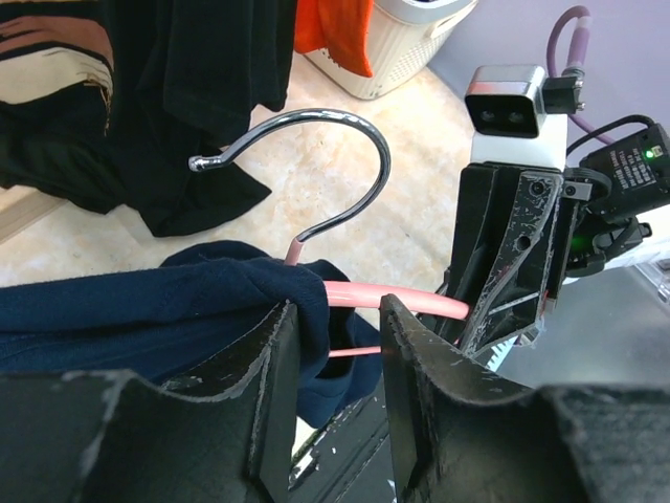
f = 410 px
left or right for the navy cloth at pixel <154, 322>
left
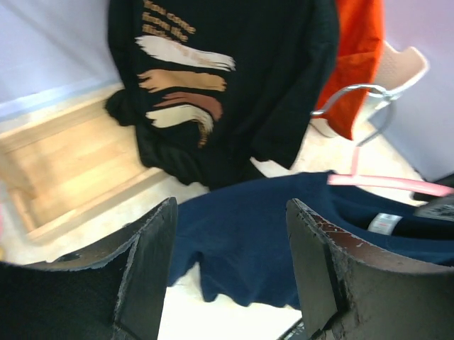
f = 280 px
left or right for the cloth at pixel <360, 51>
right
